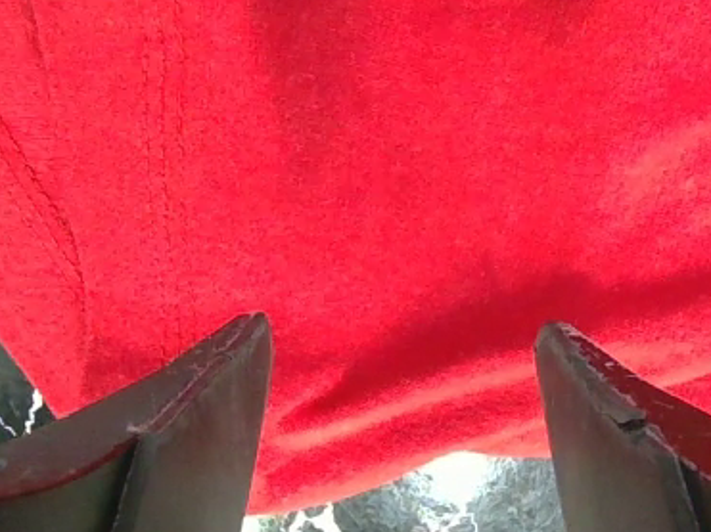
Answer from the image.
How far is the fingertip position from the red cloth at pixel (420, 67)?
It's 5.3 centimetres.
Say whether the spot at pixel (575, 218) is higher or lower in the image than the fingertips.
The spot at pixel (575, 218) is higher in the image.
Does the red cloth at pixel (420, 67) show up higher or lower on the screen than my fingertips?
In the 2D image, the red cloth at pixel (420, 67) appears higher than the fingertips.
